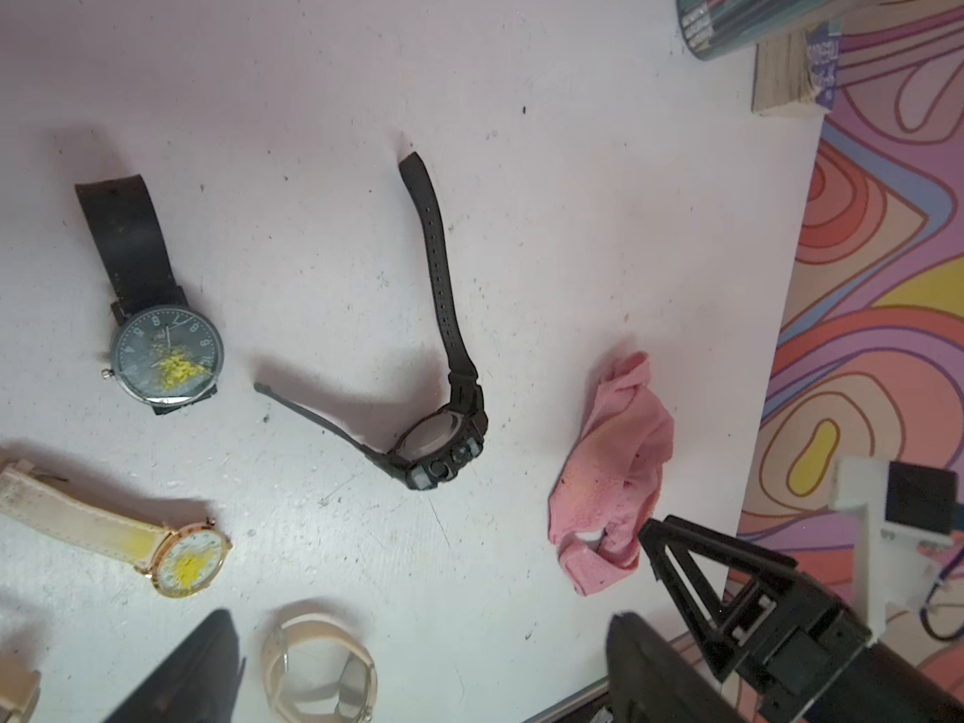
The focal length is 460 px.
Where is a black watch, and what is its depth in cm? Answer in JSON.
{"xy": [164, 369], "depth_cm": 18.4}
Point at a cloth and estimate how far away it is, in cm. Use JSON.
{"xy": [605, 495], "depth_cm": 36.2}
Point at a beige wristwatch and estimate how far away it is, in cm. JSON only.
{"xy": [178, 558], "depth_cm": 19.6}
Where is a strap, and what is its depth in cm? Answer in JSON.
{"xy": [114, 203], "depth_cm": 15.2}
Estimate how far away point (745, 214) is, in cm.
45.4
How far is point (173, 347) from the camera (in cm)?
18.3
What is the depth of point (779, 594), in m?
0.257
